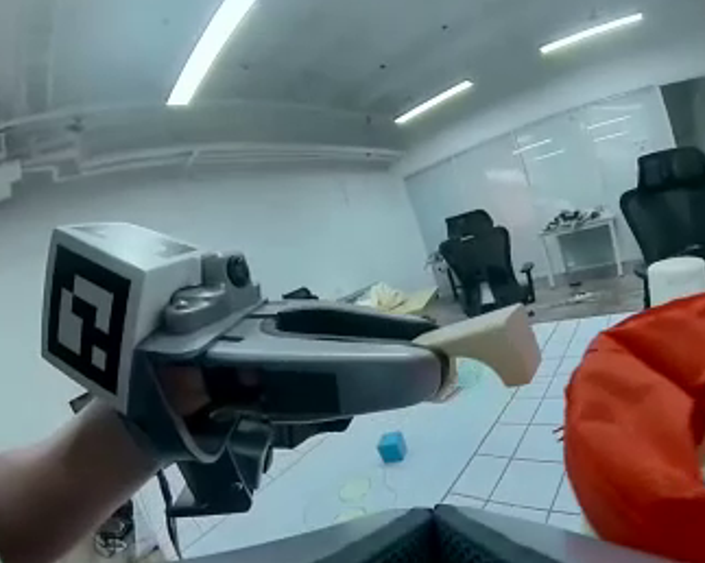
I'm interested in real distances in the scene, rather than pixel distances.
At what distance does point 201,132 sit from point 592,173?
4.697 meters

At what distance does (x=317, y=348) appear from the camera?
0.138 meters

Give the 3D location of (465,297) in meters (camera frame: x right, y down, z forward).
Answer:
(0.802, 0.103, 2.261)

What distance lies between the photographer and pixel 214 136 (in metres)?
3.679

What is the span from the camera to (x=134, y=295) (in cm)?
12.7

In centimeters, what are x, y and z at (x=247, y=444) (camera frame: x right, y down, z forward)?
(-5.9, 8.3, 16.4)

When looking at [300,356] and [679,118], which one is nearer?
[300,356]

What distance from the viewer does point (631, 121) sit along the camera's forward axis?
3091 mm

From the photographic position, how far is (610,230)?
3341mm

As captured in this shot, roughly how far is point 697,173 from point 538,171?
3.562 m

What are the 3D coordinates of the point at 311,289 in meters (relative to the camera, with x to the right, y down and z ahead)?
(-0.529, 0.093, 4.309)

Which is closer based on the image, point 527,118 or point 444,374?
point 444,374

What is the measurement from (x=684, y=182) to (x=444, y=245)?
1.486m

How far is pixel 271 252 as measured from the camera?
414.8 centimetres

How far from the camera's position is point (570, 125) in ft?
11.991

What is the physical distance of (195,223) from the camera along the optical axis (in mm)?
3694

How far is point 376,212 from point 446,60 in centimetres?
248.0

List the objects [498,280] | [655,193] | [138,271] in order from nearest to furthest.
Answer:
[138,271] < [655,193] < [498,280]

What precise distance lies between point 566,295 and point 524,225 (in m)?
1.471

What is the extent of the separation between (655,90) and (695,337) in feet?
16.349

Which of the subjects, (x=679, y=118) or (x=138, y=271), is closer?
(x=138, y=271)

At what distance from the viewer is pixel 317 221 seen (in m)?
4.661

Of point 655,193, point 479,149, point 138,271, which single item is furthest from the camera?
point 479,149
